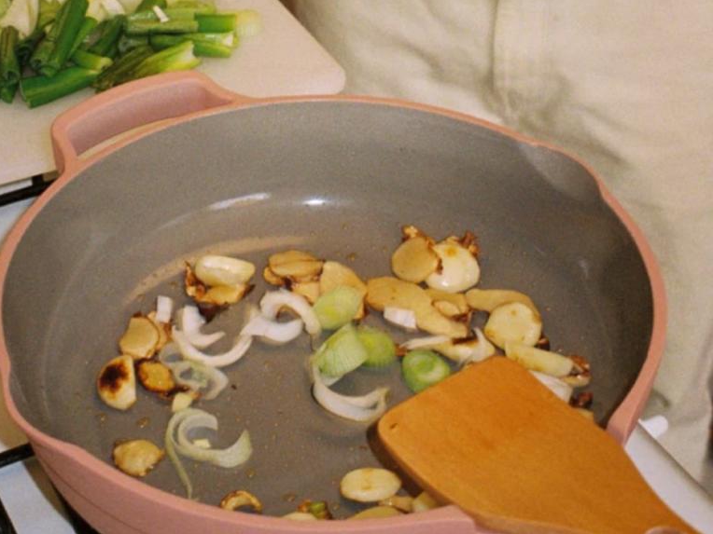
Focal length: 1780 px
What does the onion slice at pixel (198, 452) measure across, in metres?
0.030 meters
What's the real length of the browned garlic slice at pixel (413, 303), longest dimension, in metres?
0.042 meters
